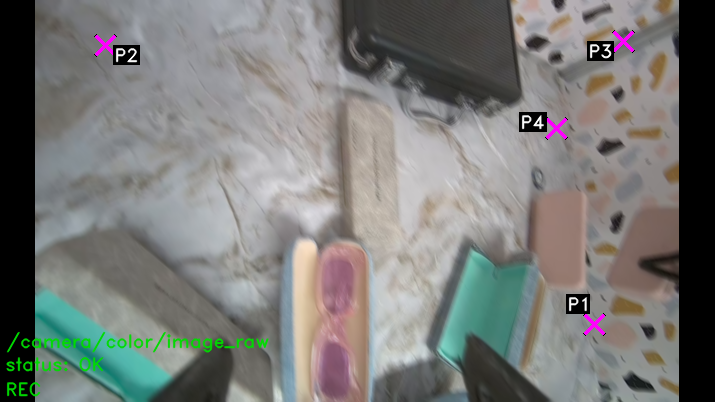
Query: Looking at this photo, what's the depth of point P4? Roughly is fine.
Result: Roughly 61 cm
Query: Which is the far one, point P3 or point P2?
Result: Point P3
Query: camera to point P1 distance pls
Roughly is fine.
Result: Roughly 62 cm
